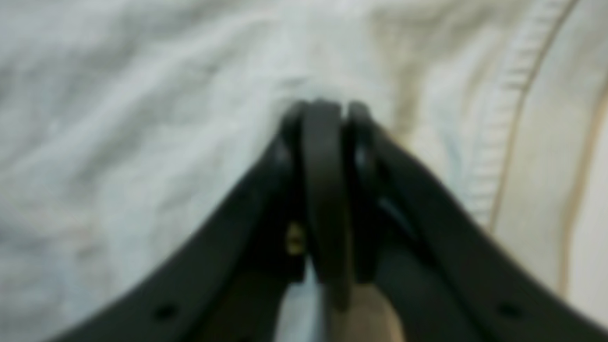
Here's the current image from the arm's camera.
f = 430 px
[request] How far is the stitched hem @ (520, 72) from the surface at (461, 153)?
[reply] 3.1 centimetres
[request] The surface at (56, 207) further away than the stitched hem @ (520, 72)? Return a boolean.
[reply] true
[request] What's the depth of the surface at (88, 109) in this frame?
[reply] 14.3 centimetres
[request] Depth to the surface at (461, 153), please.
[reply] 11.2 centimetres
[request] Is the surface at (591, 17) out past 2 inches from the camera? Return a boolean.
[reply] true
